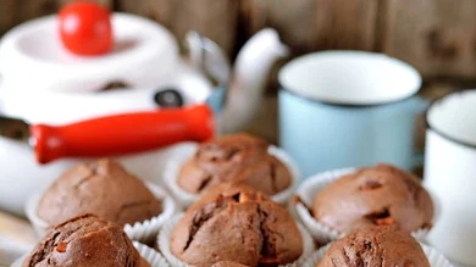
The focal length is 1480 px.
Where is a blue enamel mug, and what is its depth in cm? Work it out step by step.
Location: (348, 110)
Opposite edges: (280, 111), (426, 106)
Apparent size = sqrt((426 - 280)^2 + (111 - 106)^2) = 146 px
True size ≈ 9.2 cm
Distance = focal length * true size / apparent size = 1480 * 9.2 / 146 = 93.3 cm
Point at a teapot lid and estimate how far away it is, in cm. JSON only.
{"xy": [88, 73], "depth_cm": 88.2}
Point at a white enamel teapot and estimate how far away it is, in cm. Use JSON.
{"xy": [100, 104], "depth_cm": 88.0}
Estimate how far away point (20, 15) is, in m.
1.075
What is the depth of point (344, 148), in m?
0.922
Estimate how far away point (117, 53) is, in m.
0.914
